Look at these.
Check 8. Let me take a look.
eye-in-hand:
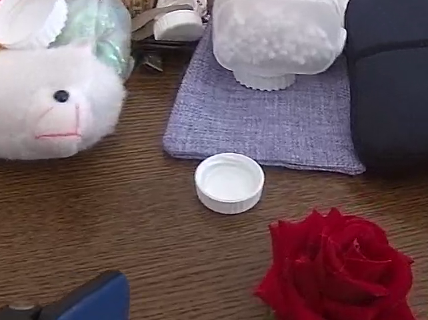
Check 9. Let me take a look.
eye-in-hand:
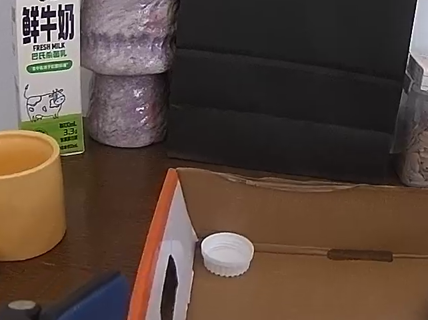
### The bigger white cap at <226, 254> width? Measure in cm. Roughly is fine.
4 centimetres

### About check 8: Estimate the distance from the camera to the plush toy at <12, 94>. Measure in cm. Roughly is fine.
19 centimetres

